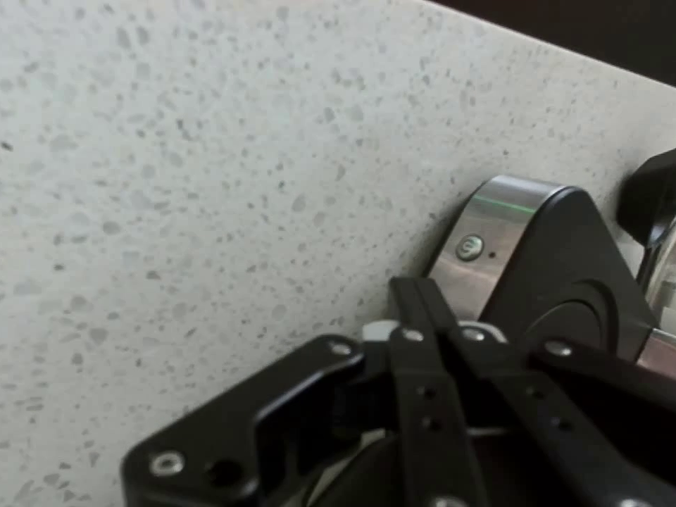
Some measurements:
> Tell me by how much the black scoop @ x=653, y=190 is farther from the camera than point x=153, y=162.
167 mm
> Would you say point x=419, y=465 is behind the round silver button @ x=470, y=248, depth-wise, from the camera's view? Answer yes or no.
No
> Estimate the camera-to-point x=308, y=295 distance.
165 mm
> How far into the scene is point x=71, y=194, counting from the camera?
110 mm
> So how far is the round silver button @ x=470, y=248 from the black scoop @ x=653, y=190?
164 mm
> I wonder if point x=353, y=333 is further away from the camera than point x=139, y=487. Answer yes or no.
Yes
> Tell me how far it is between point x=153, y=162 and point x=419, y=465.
88 mm
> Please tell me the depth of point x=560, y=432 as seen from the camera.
88 mm
